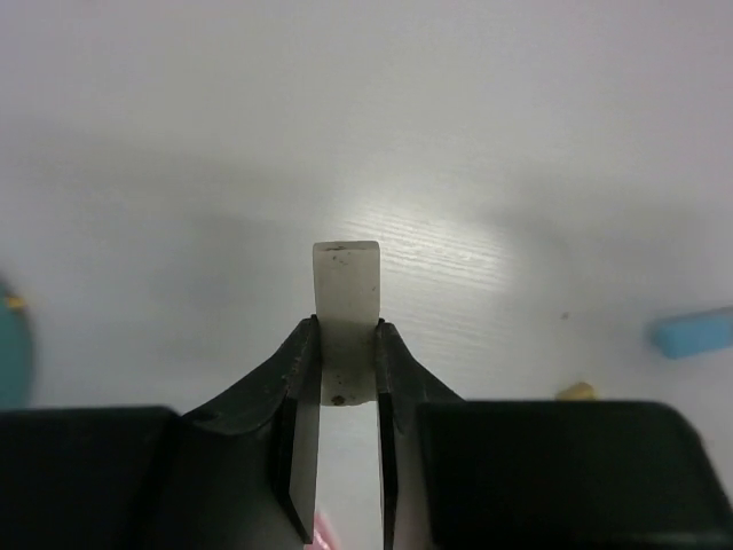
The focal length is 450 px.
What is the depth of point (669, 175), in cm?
30.5
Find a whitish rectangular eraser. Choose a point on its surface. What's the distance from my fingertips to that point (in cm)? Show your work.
Where the fingertips would meet: at (350, 331), depth ≈ 14.9 cm
Whitish rectangular eraser: at (345, 266), depth ≈ 14.0 cm
Ahead = object depth − fingertip depth = 14.0 − 14.9 = -0.9 cm
Right of the fingertips ≈ -0.1 cm
Down from the fingertips ≈ -2.1 cm
Straight-line distance = √(ahead² + right² + down²) = √((-0.9)² + (-0.1)² + (-2.1)²) = 2.3 cm
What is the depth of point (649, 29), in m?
0.295
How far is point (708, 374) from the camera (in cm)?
32.4
